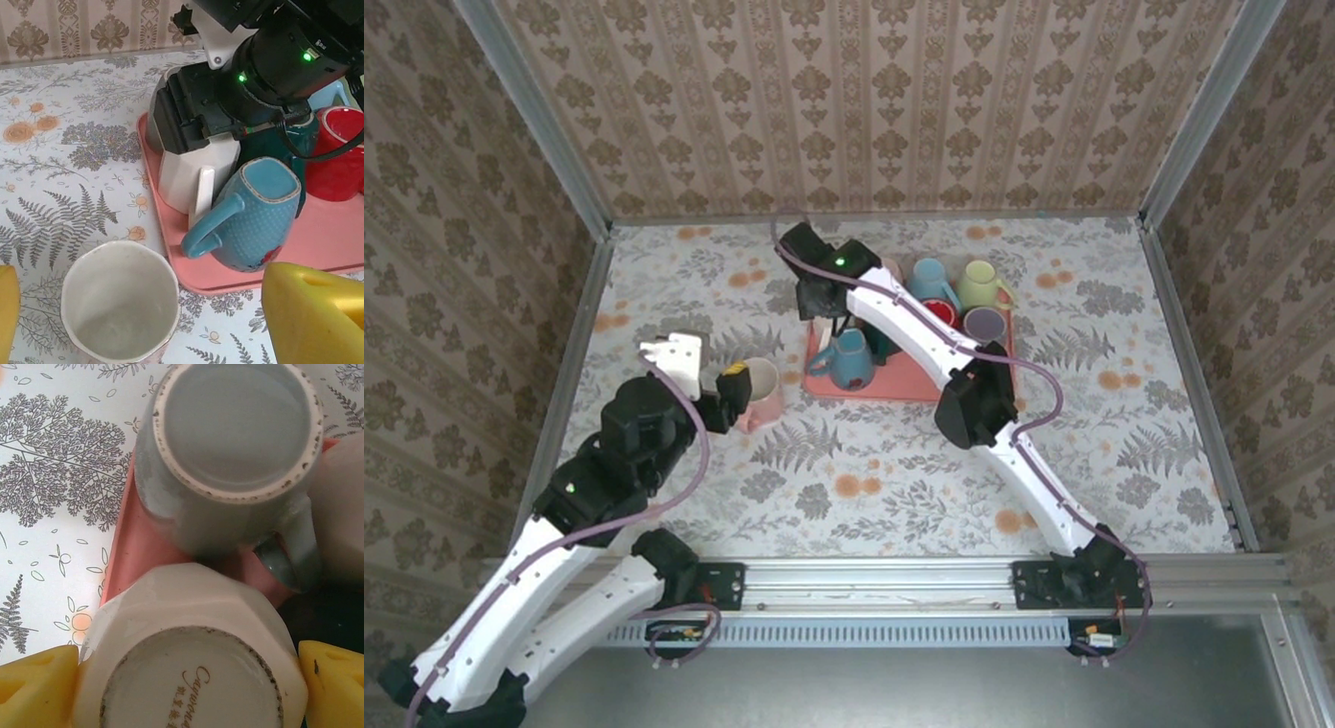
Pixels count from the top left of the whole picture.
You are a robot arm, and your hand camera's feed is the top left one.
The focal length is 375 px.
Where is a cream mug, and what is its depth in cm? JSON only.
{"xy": [75, 297], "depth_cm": 26.5}
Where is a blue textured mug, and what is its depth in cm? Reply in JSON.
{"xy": [250, 211], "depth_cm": 32.8}
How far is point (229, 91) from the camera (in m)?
0.279
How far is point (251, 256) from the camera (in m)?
0.358
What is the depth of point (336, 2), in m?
0.181
